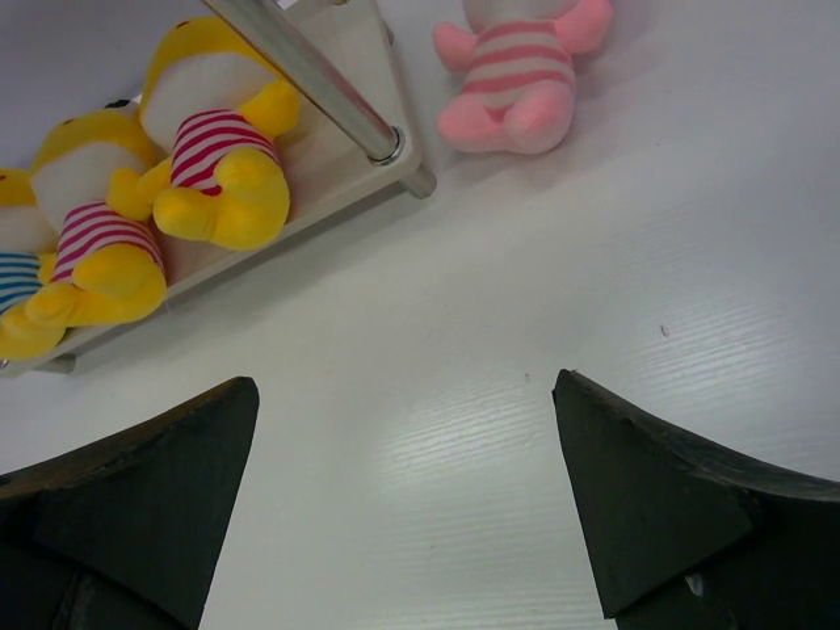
Relative to the gripper, the pink-striped toy is on the right.
The along-axis distance from the fingertips to the pink-striped toy works out to 23.3 cm.
